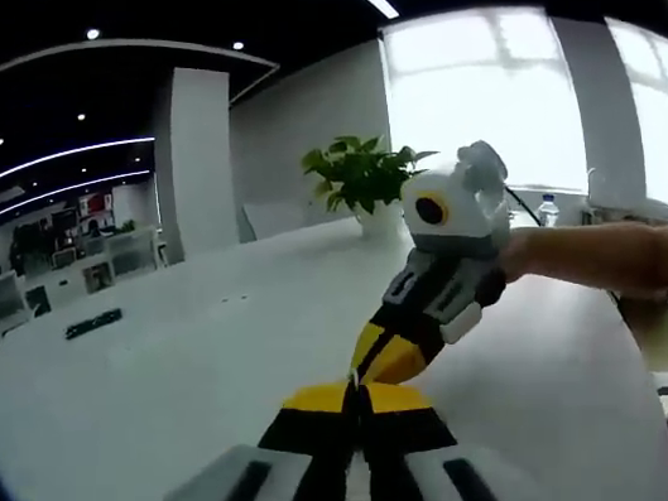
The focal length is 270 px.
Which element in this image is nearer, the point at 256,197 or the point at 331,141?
the point at 331,141

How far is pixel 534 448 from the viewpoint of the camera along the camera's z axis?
0.331ft

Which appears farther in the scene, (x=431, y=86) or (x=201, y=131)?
(x=201, y=131)

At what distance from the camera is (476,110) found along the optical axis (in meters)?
1.734

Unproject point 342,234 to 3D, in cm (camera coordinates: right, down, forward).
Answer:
(3.3, -6.2, 101.4)

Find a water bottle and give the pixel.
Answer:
(548,208)

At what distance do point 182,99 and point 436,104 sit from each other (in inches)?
96.18

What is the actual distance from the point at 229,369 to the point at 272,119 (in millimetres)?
3306

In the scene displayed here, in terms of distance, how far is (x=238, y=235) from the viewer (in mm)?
2864

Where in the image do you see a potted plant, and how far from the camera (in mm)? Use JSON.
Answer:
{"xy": [361, 181], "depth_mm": 784}

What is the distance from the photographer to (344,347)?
0.913 feet

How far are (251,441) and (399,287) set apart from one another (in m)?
0.167

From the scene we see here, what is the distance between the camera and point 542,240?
190mm

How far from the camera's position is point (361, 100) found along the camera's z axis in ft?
7.518

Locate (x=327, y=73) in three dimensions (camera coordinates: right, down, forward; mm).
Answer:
(-97, -1899, 2412)

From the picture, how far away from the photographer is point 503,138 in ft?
5.462

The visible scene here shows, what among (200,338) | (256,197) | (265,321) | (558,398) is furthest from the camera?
(256,197)

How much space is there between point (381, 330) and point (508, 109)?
2.265m

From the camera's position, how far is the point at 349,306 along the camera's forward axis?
15.24 inches
